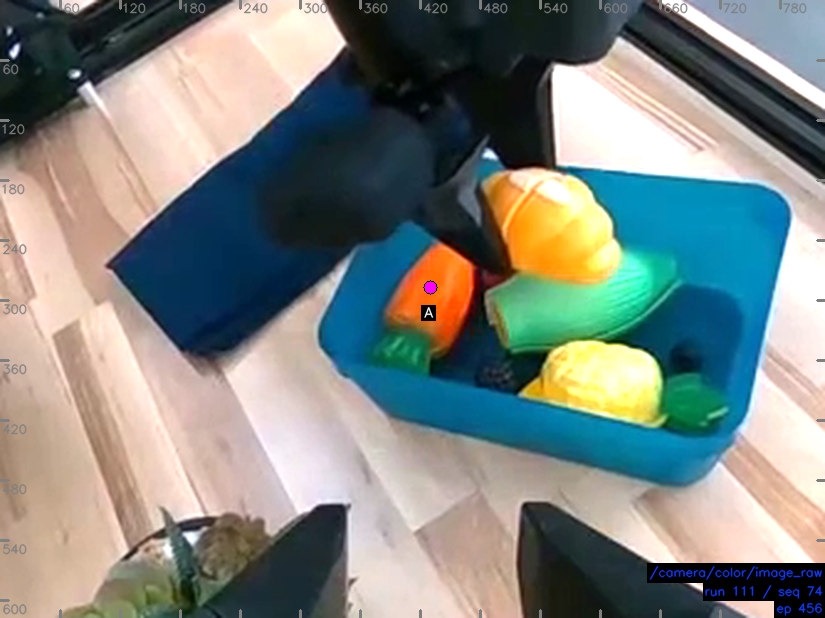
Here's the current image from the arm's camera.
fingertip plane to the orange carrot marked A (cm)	30.6
